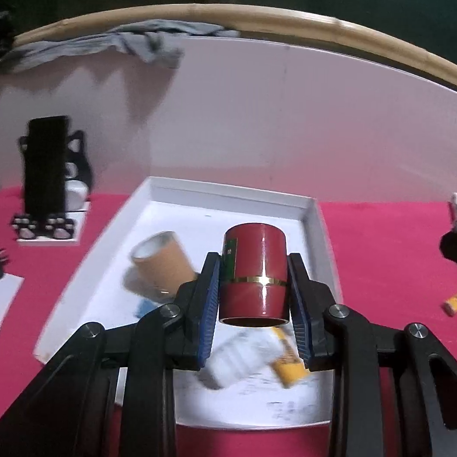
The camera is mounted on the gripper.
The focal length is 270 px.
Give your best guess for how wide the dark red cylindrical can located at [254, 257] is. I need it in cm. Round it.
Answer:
The real-world width of the dark red cylindrical can located at [254, 257] is close to 3 cm.
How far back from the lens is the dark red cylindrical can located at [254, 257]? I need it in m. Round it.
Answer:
The z-distance from the camera to the dark red cylindrical can located at [254, 257] is 0.10 m.
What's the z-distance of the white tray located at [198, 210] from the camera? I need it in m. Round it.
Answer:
In camera coordinates, the white tray located at [198, 210] has a depth of 0.40 m.
